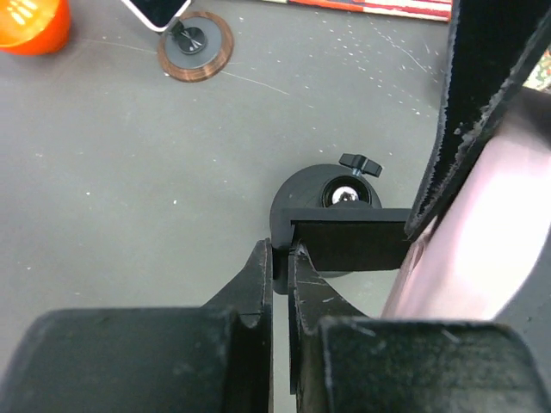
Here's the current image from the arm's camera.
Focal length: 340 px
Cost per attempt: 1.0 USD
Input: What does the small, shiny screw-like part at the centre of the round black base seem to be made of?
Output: Metal
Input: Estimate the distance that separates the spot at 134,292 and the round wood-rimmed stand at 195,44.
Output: about 291 millimetres
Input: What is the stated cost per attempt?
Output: 1.0 USD
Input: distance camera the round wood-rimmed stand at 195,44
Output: about 394 millimetres
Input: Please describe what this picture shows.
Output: The picture shows a gripper close to a black device with a round base and a knob on a scuffed grey surface, with a pink object to the right and a round copper-rimmed stand and an orange object towards the top left.
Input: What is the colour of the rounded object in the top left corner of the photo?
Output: Bright orange
